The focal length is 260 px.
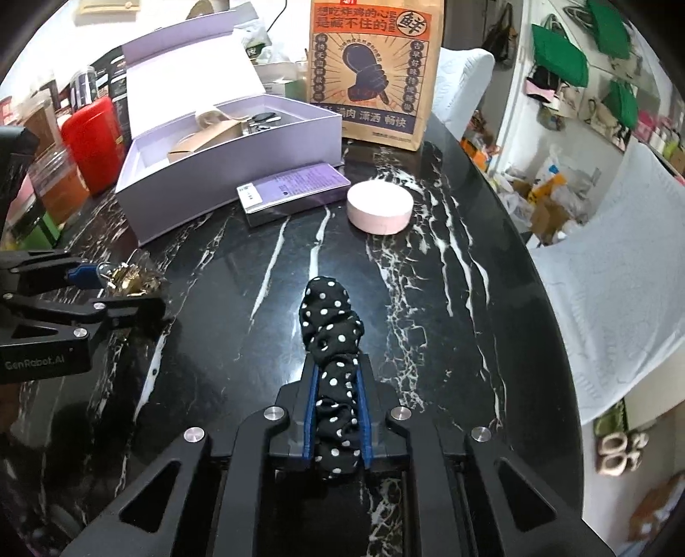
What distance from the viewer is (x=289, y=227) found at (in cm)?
19.6

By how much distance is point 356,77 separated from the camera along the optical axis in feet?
0.785

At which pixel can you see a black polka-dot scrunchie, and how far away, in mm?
(332,326), 118 mm

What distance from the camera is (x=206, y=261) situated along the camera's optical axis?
0.576ft

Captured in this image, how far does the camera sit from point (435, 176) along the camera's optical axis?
257mm

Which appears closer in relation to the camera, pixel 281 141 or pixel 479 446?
pixel 479 446

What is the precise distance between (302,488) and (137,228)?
0.749 feet

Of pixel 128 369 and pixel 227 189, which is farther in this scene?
pixel 227 189

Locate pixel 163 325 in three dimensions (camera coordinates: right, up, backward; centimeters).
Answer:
(-11.2, -2.1, -14.3)

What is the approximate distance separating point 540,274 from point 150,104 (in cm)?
88.6

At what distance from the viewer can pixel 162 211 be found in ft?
0.598

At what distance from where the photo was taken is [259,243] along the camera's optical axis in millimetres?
186

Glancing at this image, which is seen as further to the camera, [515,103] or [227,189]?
[515,103]

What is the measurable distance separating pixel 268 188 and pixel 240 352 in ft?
0.455

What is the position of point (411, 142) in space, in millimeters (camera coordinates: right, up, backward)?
(93, 188, -284)

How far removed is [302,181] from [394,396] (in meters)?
0.184

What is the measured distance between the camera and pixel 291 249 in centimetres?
18.1

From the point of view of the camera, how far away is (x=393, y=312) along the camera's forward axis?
0.494 feet

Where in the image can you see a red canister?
(92, 142)
